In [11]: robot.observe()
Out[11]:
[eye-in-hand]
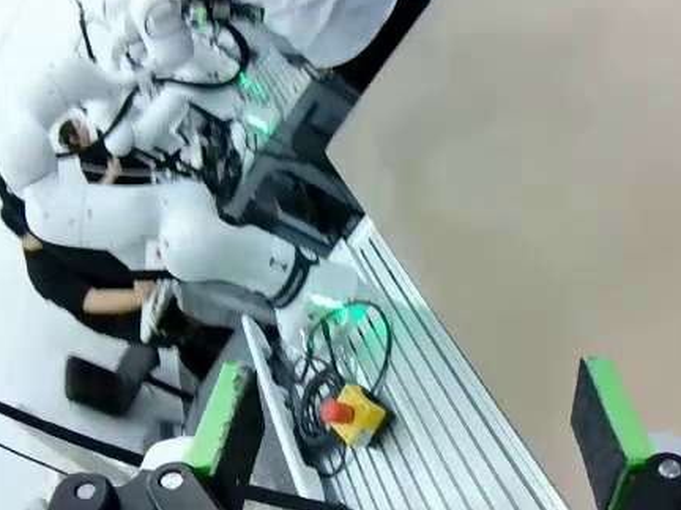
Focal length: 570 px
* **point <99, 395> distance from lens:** 3083 mm
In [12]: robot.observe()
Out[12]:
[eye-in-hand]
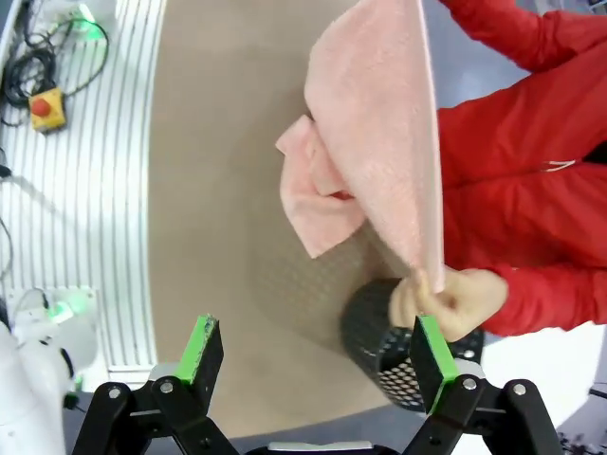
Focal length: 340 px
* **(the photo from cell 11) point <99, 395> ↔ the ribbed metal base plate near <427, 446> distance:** 2793 mm
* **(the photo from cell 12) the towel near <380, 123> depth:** 414 mm
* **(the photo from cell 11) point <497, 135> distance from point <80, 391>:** 2996 mm
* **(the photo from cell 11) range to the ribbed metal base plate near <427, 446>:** 816 mm
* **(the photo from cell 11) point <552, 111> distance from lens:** 673 mm
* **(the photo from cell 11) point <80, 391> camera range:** 3011 mm
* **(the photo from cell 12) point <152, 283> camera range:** 563 mm
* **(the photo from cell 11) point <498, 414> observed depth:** 736 mm
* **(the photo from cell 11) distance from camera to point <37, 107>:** 811 mm
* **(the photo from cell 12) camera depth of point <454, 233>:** 747 mm
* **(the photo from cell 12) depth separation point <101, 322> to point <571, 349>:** 396 mm
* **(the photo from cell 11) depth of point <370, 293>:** 1096 mm
